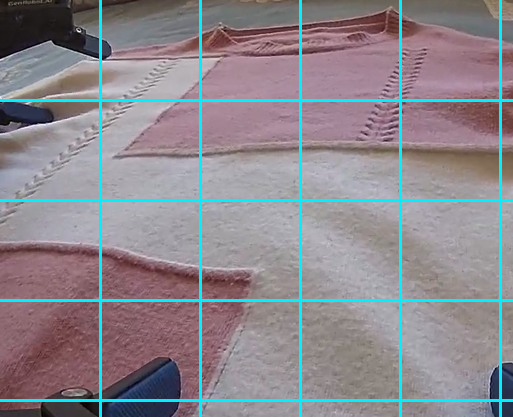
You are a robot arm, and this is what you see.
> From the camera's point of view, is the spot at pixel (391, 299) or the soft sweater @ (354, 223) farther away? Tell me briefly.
The soft sweater @ (354, 223), by depth.
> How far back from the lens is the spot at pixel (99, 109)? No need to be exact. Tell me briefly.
Approximately 16 inches.
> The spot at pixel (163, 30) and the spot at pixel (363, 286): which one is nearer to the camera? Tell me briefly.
The spot at pixel (363, 286).
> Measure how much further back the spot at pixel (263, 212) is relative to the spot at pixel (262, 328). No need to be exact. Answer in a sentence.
It's 2 inches deeper.
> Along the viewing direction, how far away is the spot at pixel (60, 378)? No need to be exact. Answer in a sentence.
It's roughly 7 inches from the lens.
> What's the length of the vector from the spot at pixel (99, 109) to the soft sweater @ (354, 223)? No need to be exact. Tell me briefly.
approx 11 inches
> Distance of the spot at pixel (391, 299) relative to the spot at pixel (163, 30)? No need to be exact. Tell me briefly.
Approximately 23 inches.
